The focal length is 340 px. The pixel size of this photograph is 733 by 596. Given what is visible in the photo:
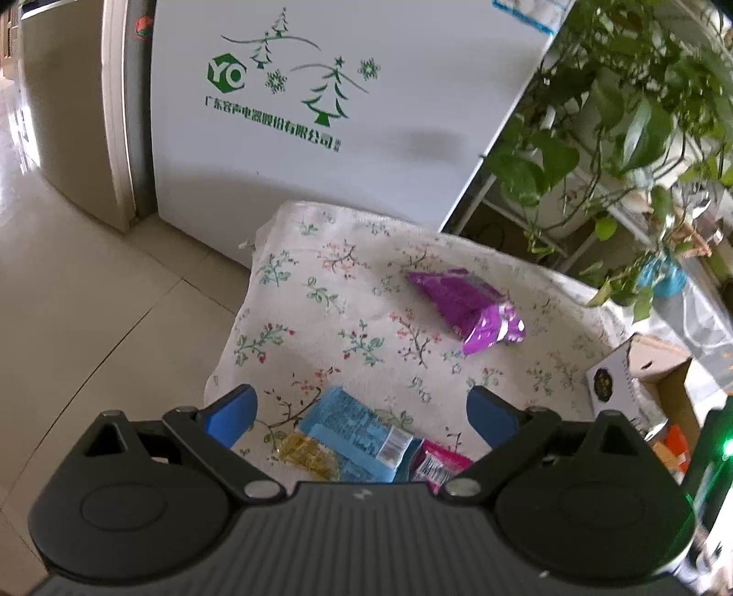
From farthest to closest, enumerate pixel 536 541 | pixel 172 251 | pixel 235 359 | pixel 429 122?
pixel 172 251 > pixel 429 122 > pixel 235 359 > pixel 536 541

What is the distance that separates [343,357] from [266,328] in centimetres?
6.5

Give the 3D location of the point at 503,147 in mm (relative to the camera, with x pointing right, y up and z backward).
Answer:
(171, 194, -358)

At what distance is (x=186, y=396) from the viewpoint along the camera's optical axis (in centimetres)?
47.5

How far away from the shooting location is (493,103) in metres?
0.28

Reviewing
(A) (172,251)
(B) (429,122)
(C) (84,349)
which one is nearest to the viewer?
(B) (429,122)

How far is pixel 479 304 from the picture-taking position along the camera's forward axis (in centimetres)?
30.0

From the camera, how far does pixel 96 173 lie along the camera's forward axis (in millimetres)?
476

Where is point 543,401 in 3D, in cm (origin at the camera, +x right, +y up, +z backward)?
(18.4, -9.6, -30.3)

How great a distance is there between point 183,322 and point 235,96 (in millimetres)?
381

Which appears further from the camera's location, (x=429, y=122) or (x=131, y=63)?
(x=131, y=63)

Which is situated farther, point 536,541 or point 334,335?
point 334,335

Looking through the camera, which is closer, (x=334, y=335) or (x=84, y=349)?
(x=334, y=335)

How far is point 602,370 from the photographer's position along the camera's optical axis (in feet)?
1.04

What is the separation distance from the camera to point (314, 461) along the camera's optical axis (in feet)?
0.65

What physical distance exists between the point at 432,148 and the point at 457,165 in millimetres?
33

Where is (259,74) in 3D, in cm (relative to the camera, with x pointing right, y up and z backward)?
(-12.7, 28.5, -33.3)

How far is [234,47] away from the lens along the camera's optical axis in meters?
0.31

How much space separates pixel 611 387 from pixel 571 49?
0.46m

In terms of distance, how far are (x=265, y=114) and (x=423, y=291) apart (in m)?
0.29

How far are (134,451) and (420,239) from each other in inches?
15.00

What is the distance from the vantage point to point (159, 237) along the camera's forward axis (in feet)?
2.03

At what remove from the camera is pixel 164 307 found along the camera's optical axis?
54.4 centimetres
